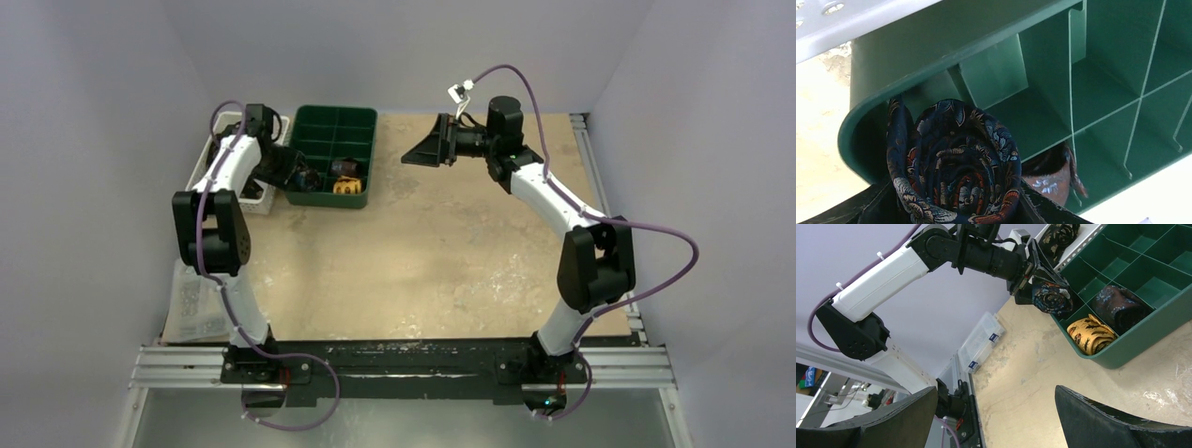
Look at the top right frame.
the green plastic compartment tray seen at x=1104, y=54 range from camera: 9 in
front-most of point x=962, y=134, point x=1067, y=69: Point x=962, y=134
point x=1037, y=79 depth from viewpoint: 9 in
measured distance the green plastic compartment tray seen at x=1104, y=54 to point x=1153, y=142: 5 in
